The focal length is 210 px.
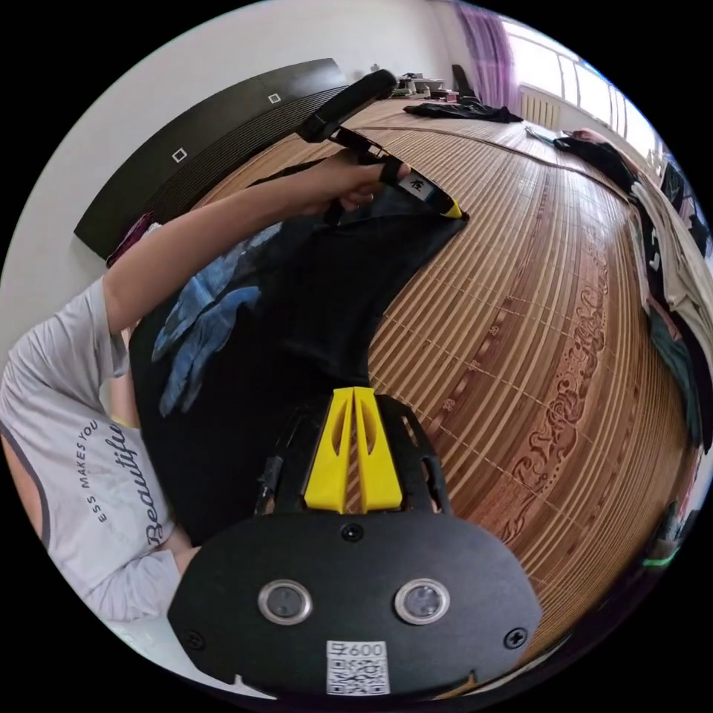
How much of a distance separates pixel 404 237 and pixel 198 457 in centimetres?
54.0

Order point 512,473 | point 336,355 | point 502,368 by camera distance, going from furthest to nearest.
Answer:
1. point 336,355
2. point 502,368
3. point 512,473

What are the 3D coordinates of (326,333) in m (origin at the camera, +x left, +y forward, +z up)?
(0.041, 0.291, 0.045)

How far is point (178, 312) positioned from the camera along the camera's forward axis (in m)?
0.434

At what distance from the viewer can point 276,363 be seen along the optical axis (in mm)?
305

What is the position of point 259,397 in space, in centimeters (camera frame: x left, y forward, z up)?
(14.7, 29.8, -4.9)

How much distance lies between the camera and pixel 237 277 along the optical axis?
0.390 metres

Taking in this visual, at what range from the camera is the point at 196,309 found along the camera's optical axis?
0.402 metres

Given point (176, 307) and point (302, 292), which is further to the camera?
point (176, 307)

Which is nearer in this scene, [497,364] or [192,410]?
[497,364]

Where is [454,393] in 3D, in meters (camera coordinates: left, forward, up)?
(-0.107, 0.209, -0.029)

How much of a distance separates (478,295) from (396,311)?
0.113m

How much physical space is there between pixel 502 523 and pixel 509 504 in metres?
0.019

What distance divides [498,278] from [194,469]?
0.616 m

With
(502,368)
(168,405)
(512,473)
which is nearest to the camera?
(512,473)

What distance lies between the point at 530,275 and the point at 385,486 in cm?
32.7

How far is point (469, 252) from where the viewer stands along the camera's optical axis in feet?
0.859

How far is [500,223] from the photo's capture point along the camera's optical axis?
0.850 feet

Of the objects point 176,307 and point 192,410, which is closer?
point 192,410

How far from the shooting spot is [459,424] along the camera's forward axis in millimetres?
192

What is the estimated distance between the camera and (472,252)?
0.260m

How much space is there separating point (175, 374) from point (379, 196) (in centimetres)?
59.1

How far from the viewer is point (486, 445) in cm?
17.0
